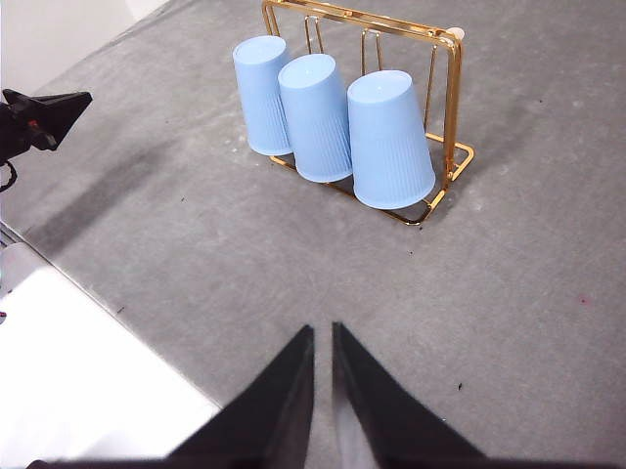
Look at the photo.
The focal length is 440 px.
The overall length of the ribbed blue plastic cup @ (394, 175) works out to 124 mm.
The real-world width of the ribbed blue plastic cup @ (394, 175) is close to 66 mm.
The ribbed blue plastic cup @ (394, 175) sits 399 mm from the camera.
